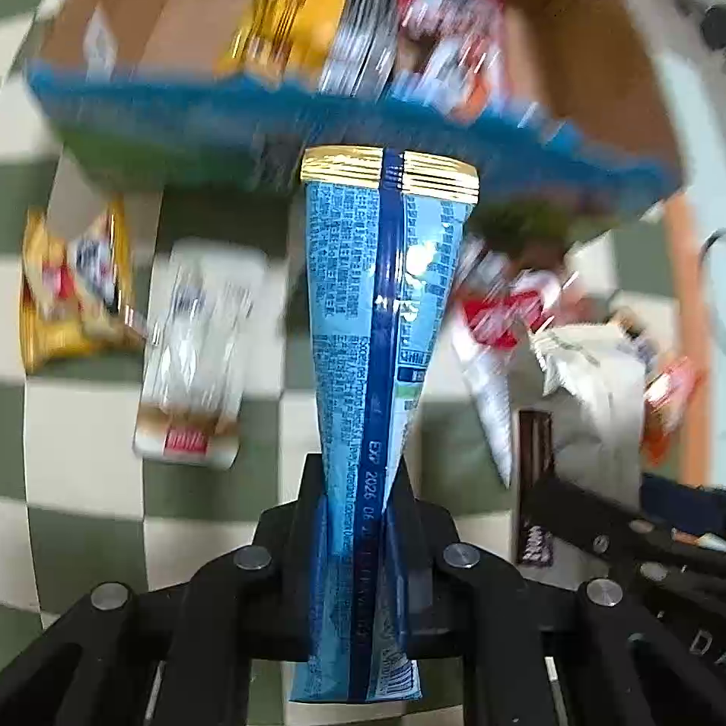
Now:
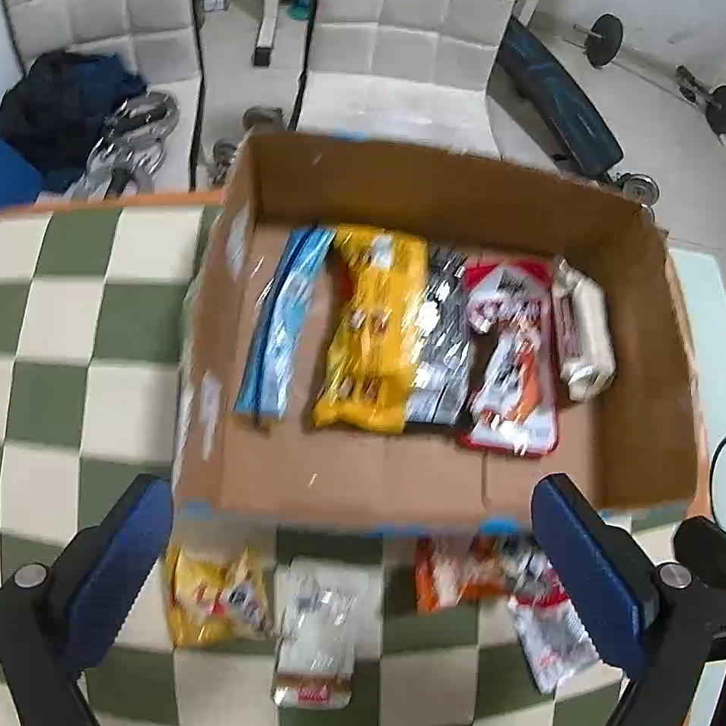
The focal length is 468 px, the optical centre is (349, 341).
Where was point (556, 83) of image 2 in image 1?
out of view
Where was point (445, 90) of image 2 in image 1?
out of view
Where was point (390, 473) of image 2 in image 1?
hidden
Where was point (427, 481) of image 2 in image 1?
hidden
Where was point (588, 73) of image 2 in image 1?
out of view
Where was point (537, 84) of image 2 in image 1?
out of view
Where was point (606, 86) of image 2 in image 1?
out of view
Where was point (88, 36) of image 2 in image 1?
out of view
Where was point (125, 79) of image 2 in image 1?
out of view
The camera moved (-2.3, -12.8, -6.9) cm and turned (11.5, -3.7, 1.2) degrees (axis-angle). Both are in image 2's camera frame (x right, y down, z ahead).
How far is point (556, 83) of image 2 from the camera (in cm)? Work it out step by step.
Match in image 1: out of view, so can't triangulate
Depth ≈ 139.1 cm
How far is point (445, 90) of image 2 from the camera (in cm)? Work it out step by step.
Match in image 1: out of view, so can't triangulate
Depth ≈ 92.2 cm
